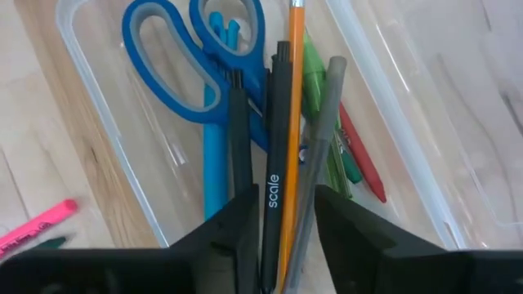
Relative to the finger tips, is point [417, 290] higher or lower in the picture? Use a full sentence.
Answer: In the picture, point [417, 290] appears lower than the finger tips.
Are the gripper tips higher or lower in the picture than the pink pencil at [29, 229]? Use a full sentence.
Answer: In the picture, the gripper tips appear higher than the pink pencil at [29, 229].
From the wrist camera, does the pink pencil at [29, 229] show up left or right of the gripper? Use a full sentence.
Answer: With the gripper as reference, the pink pencil at [29, 229] sits to the left.
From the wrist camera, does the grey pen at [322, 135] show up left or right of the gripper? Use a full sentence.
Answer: With the gripper as reference, the grey pen at [322, 135] sits to the right.
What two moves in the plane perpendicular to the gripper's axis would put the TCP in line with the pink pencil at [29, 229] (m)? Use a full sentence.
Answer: Aligning the claw with the pink pencil at [29, 229] in the gripper frame takes 0.152 meters left and 0.046 meters down.
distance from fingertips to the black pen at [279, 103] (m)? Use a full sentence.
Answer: Measured at the fingertips, my distance to the black pen at [279, 103] is 0.046 meters.
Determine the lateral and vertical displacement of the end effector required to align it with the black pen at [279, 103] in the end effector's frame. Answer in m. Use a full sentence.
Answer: The alignment correction needed for the black pen at [279, 103] in the gripper's own frame is 0.003 meters left and 0.031 meters up.
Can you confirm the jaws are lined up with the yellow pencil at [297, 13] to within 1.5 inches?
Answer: Nope
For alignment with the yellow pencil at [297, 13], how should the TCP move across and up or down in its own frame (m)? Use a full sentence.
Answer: Aligning the claw with the yellow pencil at [297, 13] in the gripper's own frame takes 0.006 meters right and 0.073 meters up.
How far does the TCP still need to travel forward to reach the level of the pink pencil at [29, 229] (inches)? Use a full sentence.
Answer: Projected onto the approach axis, the distance from the fingertips to the pink pencil at [29, 229] comes to 1.4 inches.
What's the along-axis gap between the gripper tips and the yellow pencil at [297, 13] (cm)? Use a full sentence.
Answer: The gripper's remaining advance to be level with the yellow pencil at [297, 13] is 5.0 centimeters.
